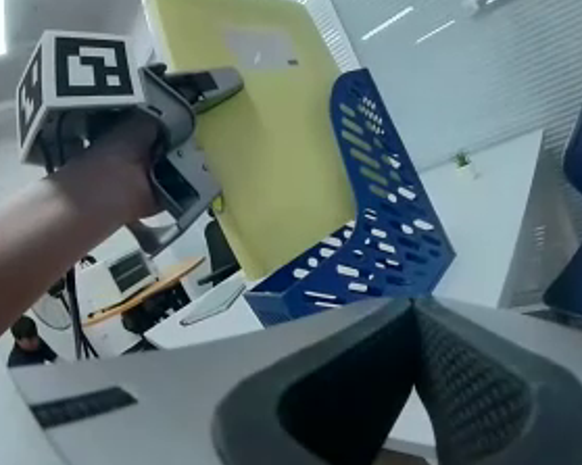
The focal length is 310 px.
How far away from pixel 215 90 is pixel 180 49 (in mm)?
63

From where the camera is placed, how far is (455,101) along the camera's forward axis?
0.928m

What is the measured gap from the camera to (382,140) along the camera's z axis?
15.33 inches

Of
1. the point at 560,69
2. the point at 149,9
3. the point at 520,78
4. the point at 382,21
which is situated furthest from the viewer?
the point at 382,21

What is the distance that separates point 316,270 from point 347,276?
0.122ft

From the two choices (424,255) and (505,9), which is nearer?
(424,255)

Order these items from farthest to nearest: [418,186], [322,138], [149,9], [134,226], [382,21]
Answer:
[382,21] → [418,186] → [322,138] → [149,9] → [134,226]

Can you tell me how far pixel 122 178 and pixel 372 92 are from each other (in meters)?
0.317

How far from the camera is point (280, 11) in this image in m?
0.377

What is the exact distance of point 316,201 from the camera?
34.6cm

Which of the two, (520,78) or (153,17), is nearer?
(153,17)

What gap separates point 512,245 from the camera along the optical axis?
35.2 centimetres

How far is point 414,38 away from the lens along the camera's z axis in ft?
3.027

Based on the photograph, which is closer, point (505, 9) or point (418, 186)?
point (418, 186)

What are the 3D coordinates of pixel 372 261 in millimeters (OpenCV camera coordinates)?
(87, 34, 349)

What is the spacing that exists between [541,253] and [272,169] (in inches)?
44.55

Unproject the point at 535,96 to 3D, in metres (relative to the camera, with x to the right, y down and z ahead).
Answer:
(0.754, -0.407, 0.721)

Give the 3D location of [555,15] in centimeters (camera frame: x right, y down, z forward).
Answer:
(74.9, -62.5, 54.9)

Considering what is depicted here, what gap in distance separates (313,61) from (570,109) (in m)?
0.872

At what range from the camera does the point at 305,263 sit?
0.393 m

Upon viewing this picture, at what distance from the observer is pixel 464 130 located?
95.6 centimetres

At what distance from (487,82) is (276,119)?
884 millimetres

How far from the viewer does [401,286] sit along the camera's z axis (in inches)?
14.28
